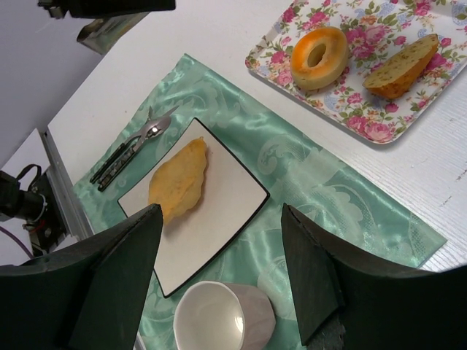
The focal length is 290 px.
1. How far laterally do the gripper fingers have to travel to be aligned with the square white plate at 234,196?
0.6 centimetres to the right
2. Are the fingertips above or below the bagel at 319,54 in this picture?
below
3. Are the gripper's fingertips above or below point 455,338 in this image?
above
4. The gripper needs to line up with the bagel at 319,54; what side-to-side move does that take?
13.5 centimetres to the right
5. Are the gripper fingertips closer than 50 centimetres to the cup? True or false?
true
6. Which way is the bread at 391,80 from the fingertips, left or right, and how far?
19.6 centimetres to the right
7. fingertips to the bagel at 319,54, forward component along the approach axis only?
33.8 centimetres
